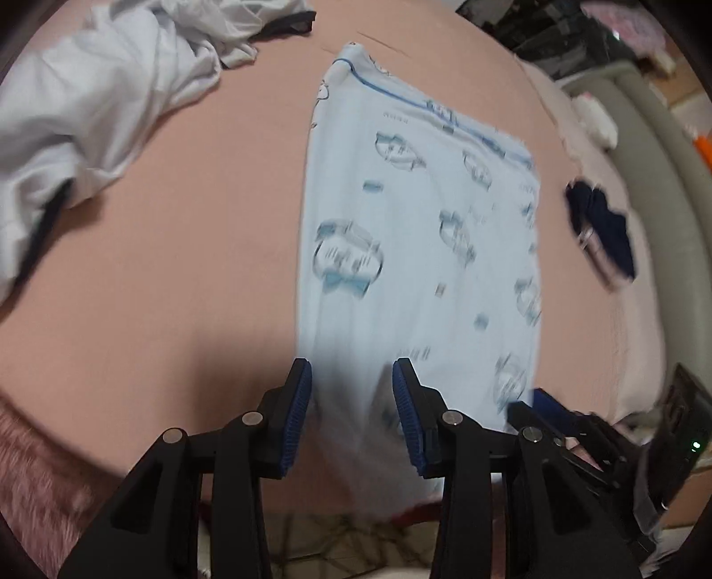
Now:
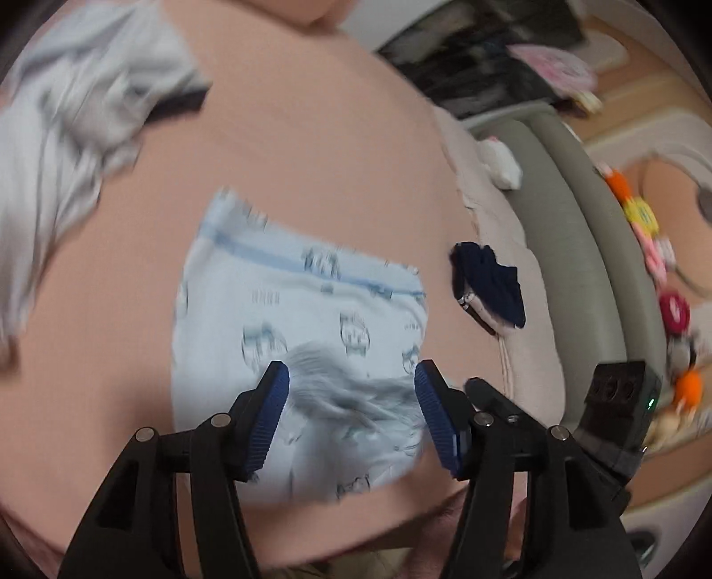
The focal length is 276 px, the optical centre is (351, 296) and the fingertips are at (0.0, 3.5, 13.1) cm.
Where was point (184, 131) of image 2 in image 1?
[296, 44]
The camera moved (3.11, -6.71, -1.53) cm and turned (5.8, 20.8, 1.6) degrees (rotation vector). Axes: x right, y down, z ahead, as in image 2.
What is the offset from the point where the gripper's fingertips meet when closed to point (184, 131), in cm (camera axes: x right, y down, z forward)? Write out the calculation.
Same point in image 1: (296, 44)
Lens distortion: too large to triangulate
Depth by eye ~ 17.7 cm
Right of the camera ~ -14.7 cm
Down from the camera ~ -14.6 cm
From the fingertips = (right, down, depth) - fingertips = (-14.7, -14.6, 17.7) - (0.0, 3.5, 13.1) = (-14.7, -18.1, 4.6) cm
If I closed now, would that point be between the fingertips? no
